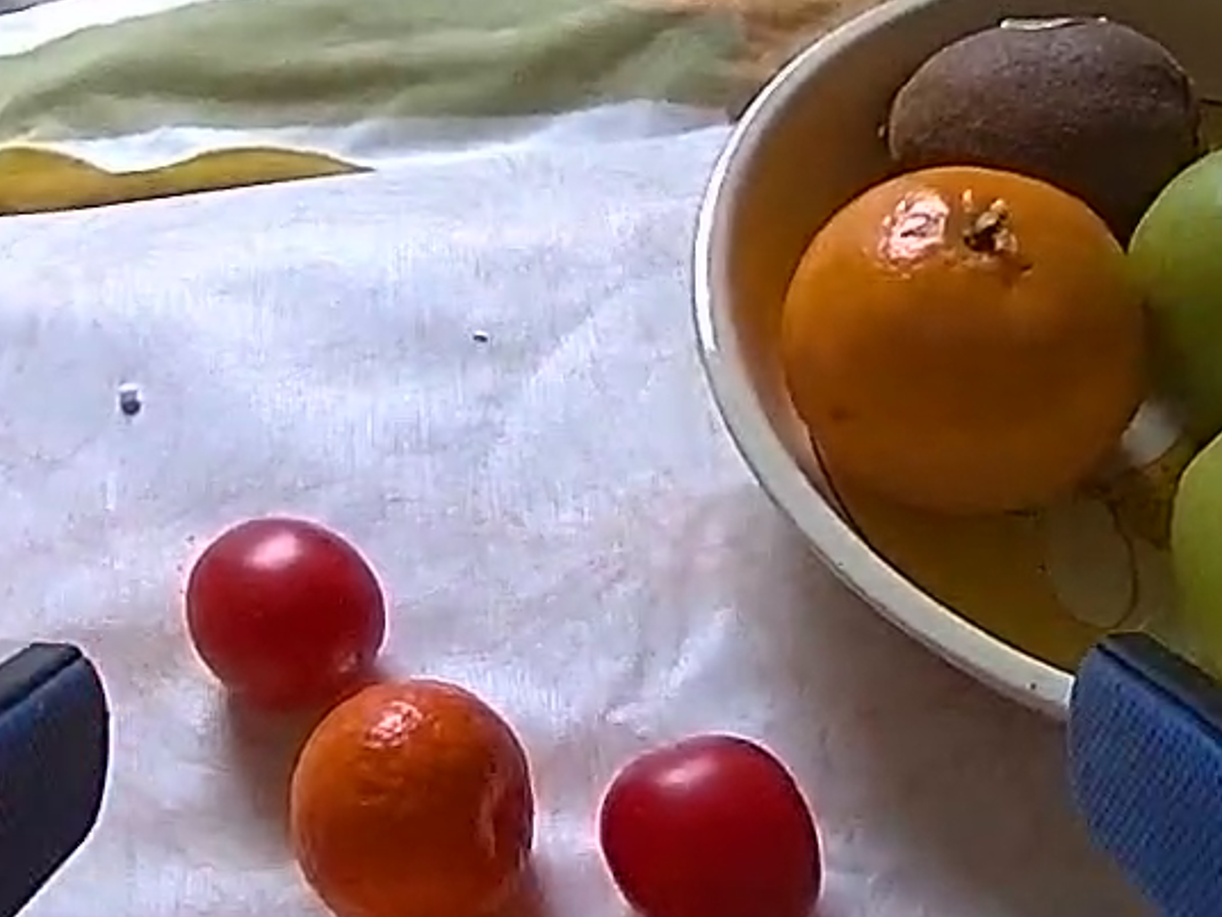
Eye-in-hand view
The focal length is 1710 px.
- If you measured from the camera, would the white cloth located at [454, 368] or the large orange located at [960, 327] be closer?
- the large orange
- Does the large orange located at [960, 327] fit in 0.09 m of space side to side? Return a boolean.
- true
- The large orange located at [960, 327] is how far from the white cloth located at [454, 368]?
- 11 cm
